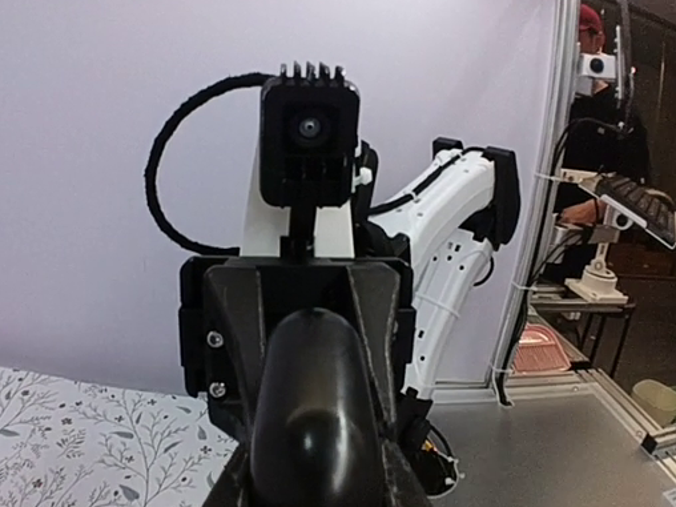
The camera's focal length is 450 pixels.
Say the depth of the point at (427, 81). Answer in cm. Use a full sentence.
From the viewpoint of this photo, the point at (427, 81) is 60.6 centimetres away.
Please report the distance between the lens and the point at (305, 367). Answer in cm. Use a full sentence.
The point at (305, 367) lies at roughly 8.7 centimetres from the camera.
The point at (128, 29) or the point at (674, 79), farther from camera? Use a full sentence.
Comparing the point at (674, 79) and the point at (128, 29), the more distant object is the point at (674, 79).
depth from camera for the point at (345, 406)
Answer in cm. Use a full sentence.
The point at (345, 406) sits 7.7 centimetres from the camera.
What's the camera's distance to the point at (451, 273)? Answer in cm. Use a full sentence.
The distance from the camera to the point at (451, 273) comes out to 48.4 centimetres.
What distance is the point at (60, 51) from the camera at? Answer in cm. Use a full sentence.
The z-distance from the camera to the point at (60, 51) is 53.3 centimetres.
